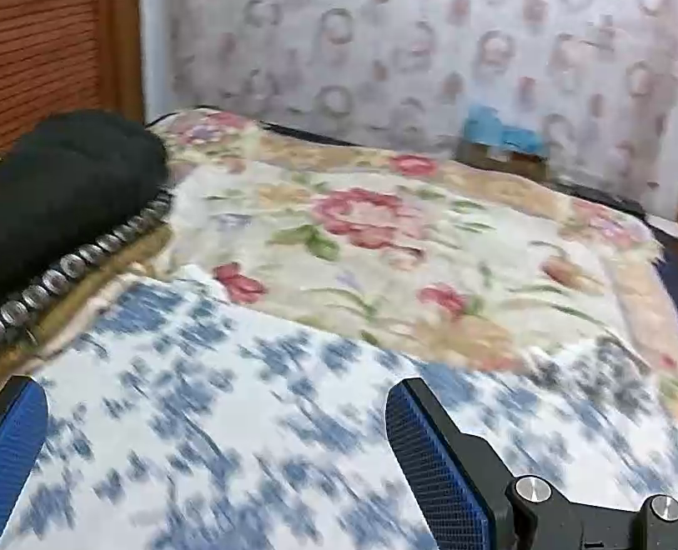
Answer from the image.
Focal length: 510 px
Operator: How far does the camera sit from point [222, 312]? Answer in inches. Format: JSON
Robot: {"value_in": 14.3}
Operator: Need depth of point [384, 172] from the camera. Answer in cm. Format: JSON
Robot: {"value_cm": 128.2}
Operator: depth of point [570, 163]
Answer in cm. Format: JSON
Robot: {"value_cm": 182.0}
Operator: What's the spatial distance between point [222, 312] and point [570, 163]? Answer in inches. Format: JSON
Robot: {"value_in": 71.2}
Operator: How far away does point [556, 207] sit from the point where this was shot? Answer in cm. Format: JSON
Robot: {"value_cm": 124.6}
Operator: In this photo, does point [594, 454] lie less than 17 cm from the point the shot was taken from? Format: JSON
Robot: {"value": false}
